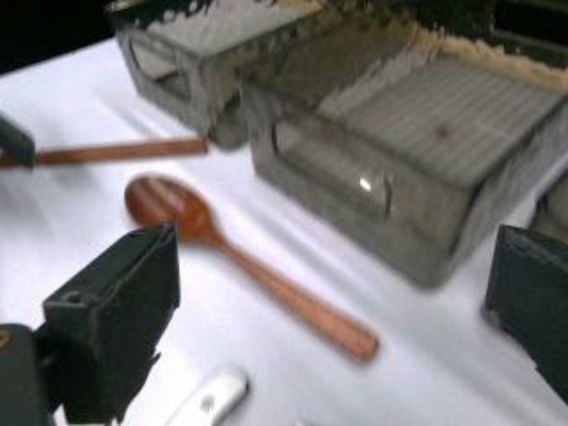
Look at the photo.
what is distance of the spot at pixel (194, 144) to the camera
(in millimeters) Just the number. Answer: 300
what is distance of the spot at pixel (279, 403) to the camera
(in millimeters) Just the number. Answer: 168
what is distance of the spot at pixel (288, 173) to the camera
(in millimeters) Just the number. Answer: 238
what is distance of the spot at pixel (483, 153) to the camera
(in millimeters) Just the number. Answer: 270
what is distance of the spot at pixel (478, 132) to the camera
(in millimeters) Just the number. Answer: 287
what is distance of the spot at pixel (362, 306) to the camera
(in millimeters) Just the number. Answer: 197
